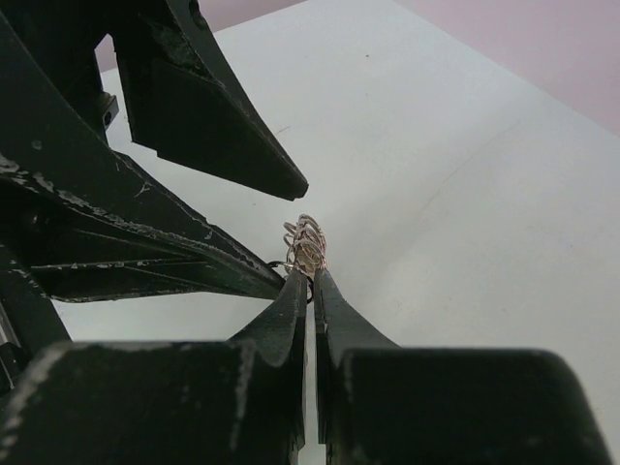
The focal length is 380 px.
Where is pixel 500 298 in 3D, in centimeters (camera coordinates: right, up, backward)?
(18.9, -6.5, -38.2)

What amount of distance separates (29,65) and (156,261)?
6.9 cm

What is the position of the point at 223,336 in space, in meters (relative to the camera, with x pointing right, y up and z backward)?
(-0.082, -0.092, -0.341)

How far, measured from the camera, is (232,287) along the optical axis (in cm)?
14.7

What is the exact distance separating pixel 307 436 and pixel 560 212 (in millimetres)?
381

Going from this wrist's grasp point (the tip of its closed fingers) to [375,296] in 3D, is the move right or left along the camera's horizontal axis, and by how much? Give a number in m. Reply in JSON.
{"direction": "right", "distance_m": 0.061}

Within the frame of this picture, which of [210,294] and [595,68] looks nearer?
[210,294]

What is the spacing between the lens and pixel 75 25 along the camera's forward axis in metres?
0.116

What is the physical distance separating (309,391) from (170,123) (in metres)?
0.116

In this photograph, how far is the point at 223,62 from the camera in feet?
0.470

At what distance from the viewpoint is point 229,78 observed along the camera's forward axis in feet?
0.472

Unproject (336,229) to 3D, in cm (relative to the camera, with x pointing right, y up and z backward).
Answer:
(2.4, 0.6, -41.5)

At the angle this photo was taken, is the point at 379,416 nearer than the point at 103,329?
Yes

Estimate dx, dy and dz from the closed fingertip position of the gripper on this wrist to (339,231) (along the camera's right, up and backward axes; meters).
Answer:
(0.028, 0.021, -0.265)

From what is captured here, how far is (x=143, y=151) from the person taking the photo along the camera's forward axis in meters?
0.454

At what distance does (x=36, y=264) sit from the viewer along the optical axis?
0.386ft

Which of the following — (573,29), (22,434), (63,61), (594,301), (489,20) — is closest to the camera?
(22,434)

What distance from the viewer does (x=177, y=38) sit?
0.126m

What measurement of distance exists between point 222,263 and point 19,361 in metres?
0.307

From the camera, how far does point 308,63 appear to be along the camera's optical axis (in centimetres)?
56.9

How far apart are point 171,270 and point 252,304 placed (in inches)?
8.97

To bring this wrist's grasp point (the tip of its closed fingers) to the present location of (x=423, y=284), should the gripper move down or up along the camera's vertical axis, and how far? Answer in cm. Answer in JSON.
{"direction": "down", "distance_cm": 3.4}

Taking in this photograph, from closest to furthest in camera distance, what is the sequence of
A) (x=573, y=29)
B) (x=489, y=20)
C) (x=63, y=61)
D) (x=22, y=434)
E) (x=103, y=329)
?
(x=22, y=434), (x=63, y=61), (x=103, y=329), (x=573, y=29), (x=489, y=20)

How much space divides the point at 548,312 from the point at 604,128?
12.91 inches

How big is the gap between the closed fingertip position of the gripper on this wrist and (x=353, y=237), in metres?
0.265

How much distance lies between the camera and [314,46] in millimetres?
595

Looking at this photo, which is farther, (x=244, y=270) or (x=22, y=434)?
(x=244, y=270)
